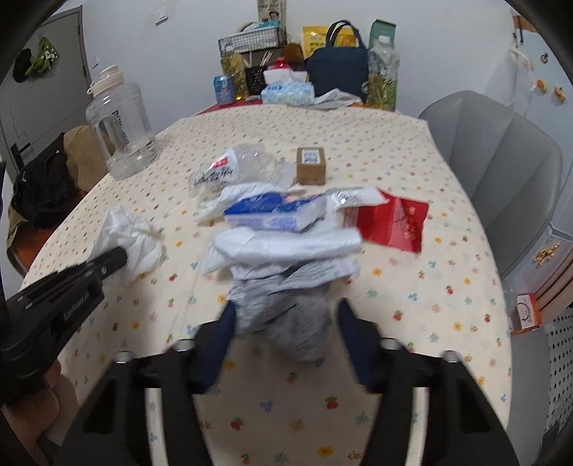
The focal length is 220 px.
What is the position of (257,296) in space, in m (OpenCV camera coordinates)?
(-0.014, 0.025, 0.107)

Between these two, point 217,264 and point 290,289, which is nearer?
point 290,289

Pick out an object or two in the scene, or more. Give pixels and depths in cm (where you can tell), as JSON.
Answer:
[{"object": "red packet", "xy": [394, 224], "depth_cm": 16.9}, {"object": "small brown box", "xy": [311, 166], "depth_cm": 21.7}, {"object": "blue tissue pack", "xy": [276, 212], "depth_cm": 15.0}, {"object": "crushed clear bottle", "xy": [236, 169]}, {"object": "white plastic bag", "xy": [287, 244], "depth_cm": 10.7}, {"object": "grey printed wrapper", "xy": [290, 315], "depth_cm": 10.7}]

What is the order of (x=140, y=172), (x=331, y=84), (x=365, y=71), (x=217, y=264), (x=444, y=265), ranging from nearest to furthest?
(x=217, y=264)
(x=444, y=265)
(x=140, y=172)
(x=365, y=71)
(x=331, y=84)

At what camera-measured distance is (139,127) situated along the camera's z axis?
0.29 metres

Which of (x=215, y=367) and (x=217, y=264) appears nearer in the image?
(x=215, y=367)

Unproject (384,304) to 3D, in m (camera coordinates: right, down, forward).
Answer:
(0.069, 0.041, 0.140)

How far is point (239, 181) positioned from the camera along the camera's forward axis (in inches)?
7.48

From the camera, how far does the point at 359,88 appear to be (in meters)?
0.50

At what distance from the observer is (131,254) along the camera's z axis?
158mm

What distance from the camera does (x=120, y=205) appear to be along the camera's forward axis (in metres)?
0.26

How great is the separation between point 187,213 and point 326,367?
0.663 ft

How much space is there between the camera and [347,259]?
10.4cm

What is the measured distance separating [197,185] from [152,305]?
0.11 m

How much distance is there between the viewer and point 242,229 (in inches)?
4.69

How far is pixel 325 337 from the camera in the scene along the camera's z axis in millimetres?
113

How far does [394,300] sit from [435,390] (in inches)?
3.68

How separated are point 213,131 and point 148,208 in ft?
0.86
